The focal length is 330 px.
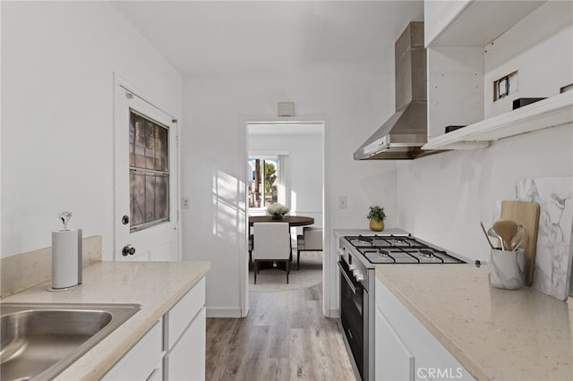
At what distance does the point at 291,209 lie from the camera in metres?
7.01

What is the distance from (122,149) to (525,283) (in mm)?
2261

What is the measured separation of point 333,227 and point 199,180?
1.44 metres

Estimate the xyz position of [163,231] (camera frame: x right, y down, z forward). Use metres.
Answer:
(-1.08, 0.36, 2.88)

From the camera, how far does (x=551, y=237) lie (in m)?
1.24

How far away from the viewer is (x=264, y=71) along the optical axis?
3.20m

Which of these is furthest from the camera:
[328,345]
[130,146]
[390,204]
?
[390,204]

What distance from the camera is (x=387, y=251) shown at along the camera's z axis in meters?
2.13

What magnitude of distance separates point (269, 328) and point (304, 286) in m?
1.28

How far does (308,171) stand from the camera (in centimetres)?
696

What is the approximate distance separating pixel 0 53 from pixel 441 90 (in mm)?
1929

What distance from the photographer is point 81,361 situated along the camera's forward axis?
75 cm

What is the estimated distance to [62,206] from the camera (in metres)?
1.57

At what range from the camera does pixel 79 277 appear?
52.9 inches

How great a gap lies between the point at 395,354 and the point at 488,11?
1456 mm

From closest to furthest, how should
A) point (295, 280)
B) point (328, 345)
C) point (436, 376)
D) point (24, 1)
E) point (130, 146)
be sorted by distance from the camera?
point (436, 376) < point (24, 1) < point (130, 146) < point (328, 345) < point (295, 280)

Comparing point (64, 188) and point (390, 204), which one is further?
point (390, 204)

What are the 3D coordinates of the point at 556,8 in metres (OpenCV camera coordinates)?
(1.01, -0.68, 1.23)

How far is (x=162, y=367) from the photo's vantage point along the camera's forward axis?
1.19m

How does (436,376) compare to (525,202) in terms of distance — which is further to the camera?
(525,202)

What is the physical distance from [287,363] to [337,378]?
1.26 ft

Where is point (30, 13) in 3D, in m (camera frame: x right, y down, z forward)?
(-1.07, -0.74, 1.38)

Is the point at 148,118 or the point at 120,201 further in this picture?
the point at 148,118
